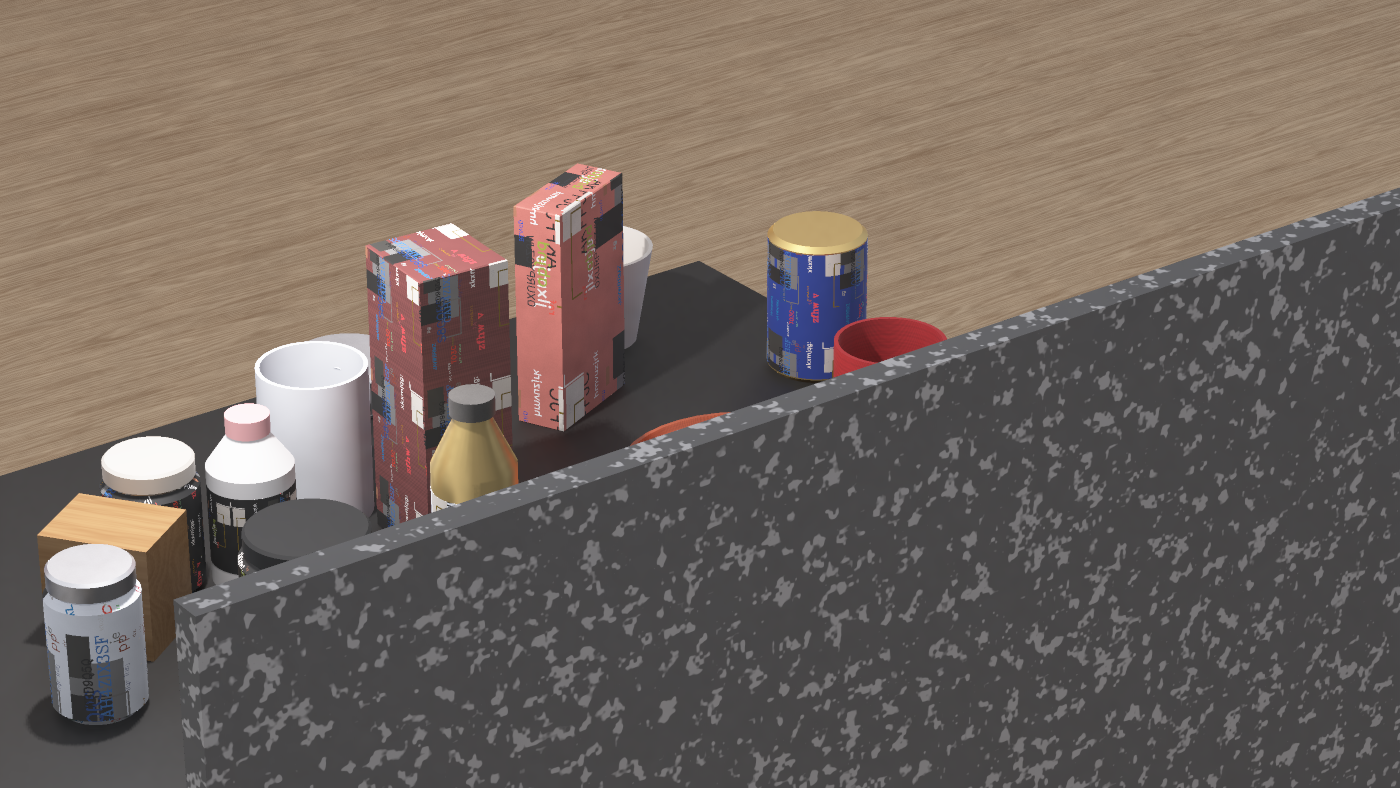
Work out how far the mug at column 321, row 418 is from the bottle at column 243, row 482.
0.10 meters
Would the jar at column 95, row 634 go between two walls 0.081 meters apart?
Yes
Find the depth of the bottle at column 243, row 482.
2.53 meters
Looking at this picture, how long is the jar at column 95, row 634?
0.11 meters
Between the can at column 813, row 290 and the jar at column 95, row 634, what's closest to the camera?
The jar
